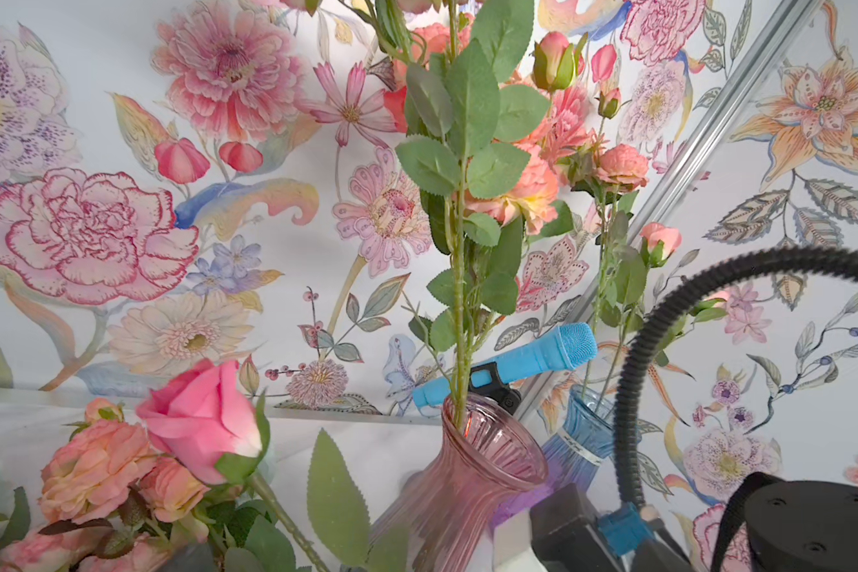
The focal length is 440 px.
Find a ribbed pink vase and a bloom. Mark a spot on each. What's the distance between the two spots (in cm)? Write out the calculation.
Ribbed pink vase: at (489, 465), depth ≈ 30.9 cm
Bloom: at (92, 245), depth ≈ 40.1 cm
Difference across the image ≈ 38.8 cm
Depth difference = 40.1 − 30.9 = 9.2 cm
Distance = √(difference across the image² + depth difference²) = √(38.8² + 9.2²) = 39.9 cm
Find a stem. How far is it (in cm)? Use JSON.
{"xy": [84, 357], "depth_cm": 44.8}
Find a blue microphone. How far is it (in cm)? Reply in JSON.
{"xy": [566, 347], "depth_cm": 47.5}
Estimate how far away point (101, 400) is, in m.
0.336
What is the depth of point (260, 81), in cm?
40.0
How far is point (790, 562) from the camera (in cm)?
15.8
